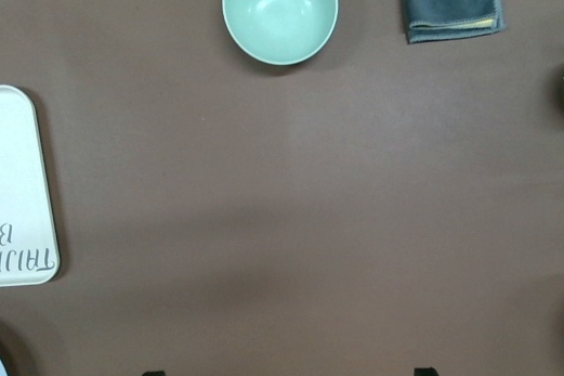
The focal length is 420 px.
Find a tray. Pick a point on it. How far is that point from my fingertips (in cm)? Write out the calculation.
Where the fingertips would meet: at (292, 375), depth ~ 16.4 cm
Tray: at (8, 179), depth ~ 56.1 cm
Ahead = object depth - fingertip depth = 56.1 - 16.4 = 39.7 cm
Right of the fingertips ~ -41.1 cm
Down from the fingertips ~ -11.9 cm
Total distance = sqrt(ahead**2 + right**2 + down**2) = sqrt(39.7**2 + (-41.1)**2 + (-11.9)**2) = 58.4 cm
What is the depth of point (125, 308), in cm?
59.4
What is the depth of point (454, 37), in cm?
54.2
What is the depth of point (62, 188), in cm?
56.7
